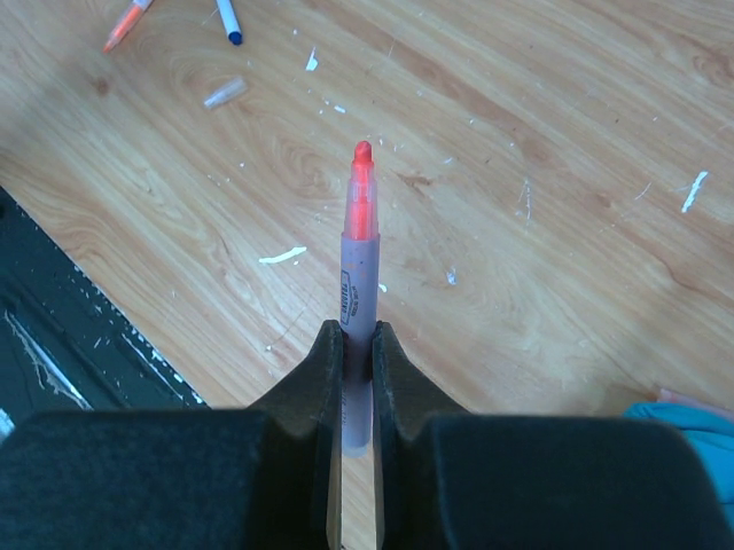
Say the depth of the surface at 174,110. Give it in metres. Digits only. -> 0.330
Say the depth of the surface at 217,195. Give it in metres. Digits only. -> 0.315
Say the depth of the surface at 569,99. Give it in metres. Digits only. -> 0.271
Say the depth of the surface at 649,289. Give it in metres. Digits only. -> 0.251
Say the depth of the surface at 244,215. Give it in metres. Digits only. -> 0.309
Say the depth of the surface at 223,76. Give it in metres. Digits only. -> 0.325
